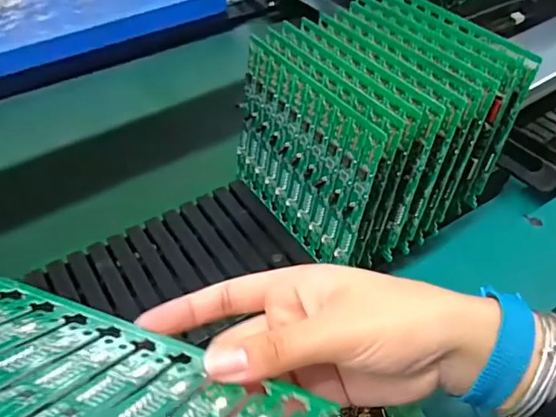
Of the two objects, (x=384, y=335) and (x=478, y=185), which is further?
(x=478, y=185)

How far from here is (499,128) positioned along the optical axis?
0.337 metres

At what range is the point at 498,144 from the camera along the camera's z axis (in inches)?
13.64

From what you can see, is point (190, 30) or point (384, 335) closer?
point (384, 335)

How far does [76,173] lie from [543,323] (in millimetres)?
585

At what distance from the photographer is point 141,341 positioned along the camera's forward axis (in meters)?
0.205

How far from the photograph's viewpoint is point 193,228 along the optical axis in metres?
0.406

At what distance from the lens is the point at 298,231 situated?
0.376 meters

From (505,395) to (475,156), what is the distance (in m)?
0.204

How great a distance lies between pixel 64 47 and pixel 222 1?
220 mm

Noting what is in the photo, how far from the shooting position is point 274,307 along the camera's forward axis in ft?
0.697

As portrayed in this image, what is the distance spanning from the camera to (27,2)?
89.4cm

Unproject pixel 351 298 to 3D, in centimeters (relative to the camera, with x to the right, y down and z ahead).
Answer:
(3.1, 3.7, 18.9)

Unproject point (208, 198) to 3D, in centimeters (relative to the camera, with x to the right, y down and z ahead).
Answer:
(-5.4, -0.5, 43.2)

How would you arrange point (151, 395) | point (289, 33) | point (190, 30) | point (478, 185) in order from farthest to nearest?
point (190, 30) > point (289, 33) > point (478, 185) > point (151, 395)

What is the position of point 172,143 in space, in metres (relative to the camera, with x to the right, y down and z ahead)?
(-0.133, -0.082, 0.710)

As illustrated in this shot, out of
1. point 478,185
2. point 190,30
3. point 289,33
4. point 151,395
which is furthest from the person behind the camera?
point 190,30

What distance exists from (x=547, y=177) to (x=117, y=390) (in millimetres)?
382

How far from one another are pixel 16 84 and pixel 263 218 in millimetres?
458

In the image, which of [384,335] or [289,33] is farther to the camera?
[289,33]

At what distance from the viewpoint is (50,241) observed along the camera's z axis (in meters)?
0.483

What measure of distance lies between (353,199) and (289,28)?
16.7 cm

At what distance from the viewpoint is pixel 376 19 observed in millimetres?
395
